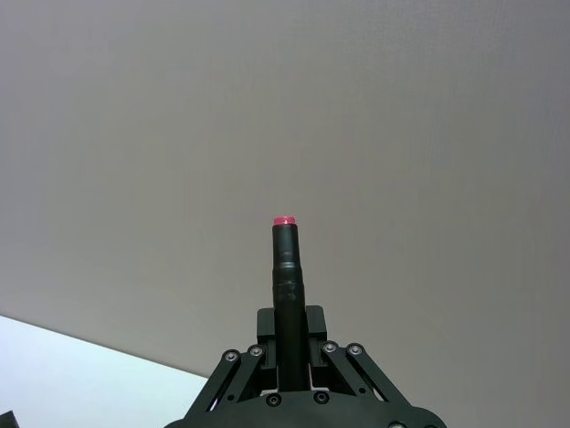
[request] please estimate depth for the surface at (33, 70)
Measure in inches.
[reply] 12.5
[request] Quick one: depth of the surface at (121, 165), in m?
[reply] 0.319
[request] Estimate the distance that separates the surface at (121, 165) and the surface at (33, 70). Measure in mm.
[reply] 117
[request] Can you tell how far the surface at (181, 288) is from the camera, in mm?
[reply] 341
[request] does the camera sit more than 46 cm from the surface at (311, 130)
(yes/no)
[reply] No
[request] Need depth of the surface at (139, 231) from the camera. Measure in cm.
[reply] 33.6
